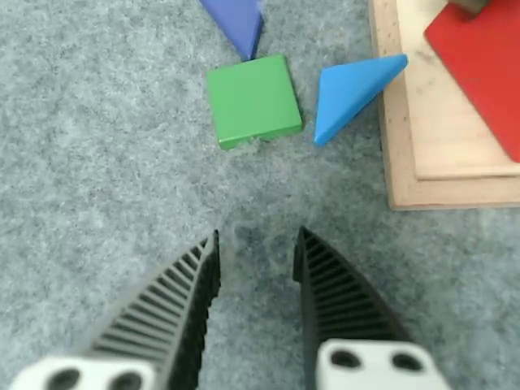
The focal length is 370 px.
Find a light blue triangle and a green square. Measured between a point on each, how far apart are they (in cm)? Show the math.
Light blue triangle: at (353, 85), depth ≈ 14.6 cm
Green square: at (252, 99), depth ≈ 15.4 cm
Gap in the image plane ≈ 4.1 cm
Depth gap = 15.4 − 14.6 = 0.8 cm
Distance = √(gap in the image plane² + depth gap²) = √(4.1² + 0.8²) = 4.2 cm
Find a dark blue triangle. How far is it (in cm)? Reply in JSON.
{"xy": [236, 20], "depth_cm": 16.5}
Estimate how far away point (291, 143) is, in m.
0.158
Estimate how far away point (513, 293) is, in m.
0.139
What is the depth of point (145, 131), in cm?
16.7
